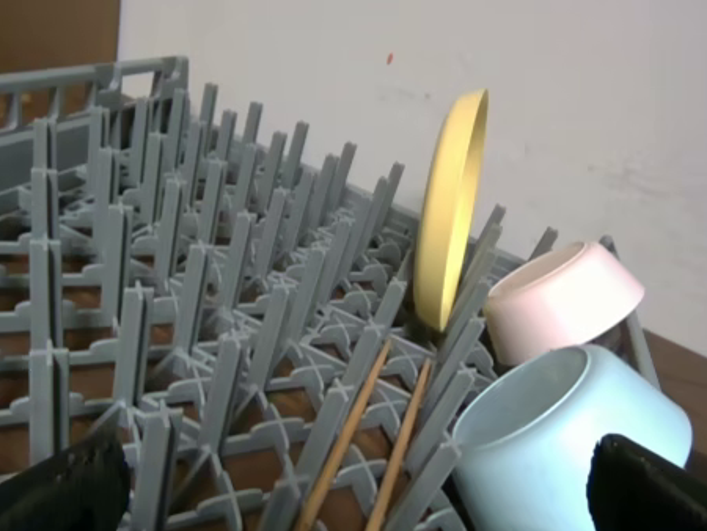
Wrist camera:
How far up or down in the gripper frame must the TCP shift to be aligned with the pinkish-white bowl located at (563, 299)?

3.4 in down

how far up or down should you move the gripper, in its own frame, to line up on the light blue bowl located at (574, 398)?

2.8 in down

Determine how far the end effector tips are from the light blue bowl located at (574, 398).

about 6.4 in

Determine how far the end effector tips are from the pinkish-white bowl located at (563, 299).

about 11.1 in

